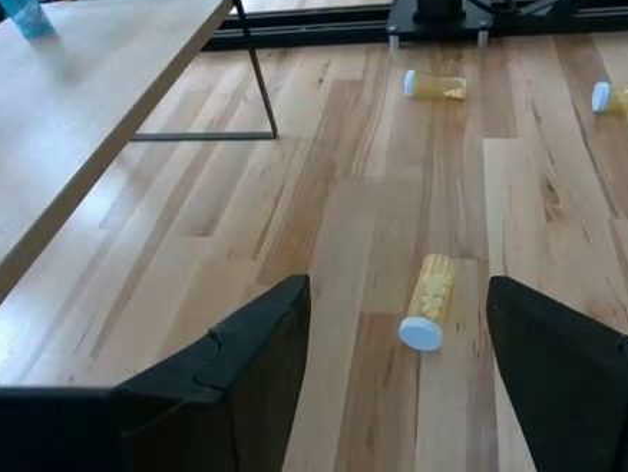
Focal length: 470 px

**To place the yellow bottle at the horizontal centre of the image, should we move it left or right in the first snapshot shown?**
Left

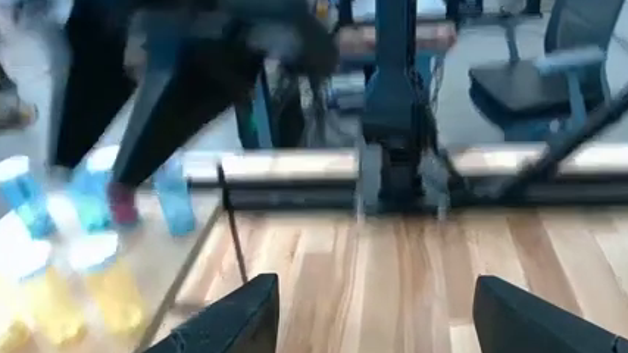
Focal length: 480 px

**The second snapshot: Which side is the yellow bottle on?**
Left

